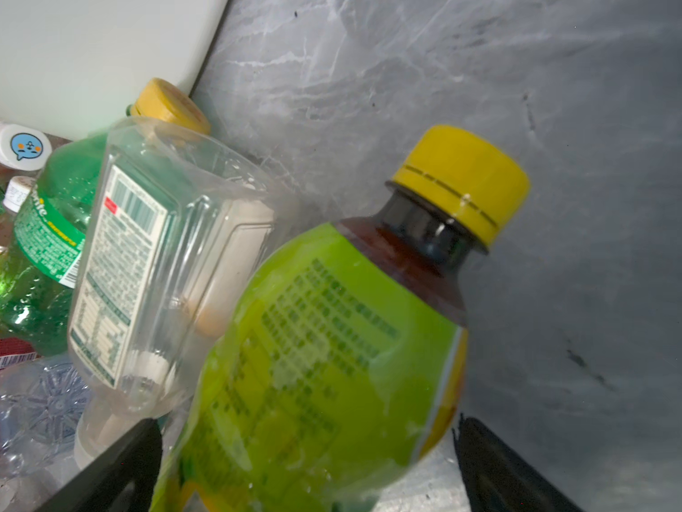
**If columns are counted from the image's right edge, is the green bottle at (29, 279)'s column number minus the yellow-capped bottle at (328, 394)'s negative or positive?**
positive

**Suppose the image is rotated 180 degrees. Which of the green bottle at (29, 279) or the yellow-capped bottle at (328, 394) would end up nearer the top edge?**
the yellow-capped bottle

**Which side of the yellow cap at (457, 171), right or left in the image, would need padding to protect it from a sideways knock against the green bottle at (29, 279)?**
left

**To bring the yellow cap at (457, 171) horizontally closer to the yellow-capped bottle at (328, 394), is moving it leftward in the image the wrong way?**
no

